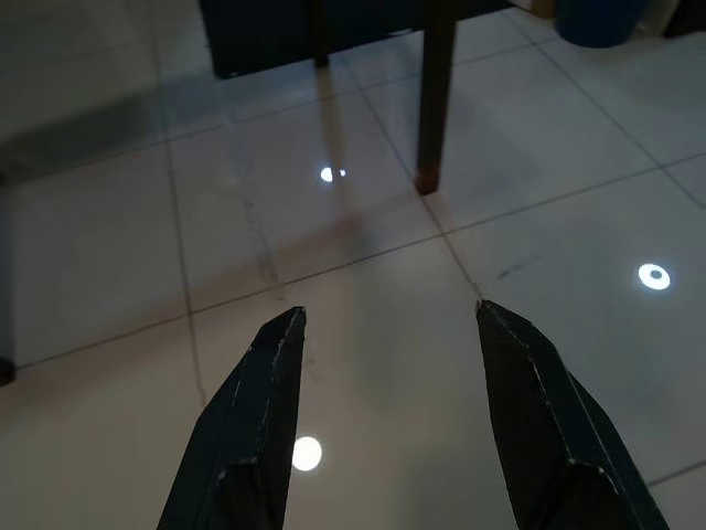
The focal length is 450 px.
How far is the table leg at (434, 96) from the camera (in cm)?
85.0
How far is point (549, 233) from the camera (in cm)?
94.8
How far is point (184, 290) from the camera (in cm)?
94.5
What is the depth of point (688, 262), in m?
0.890
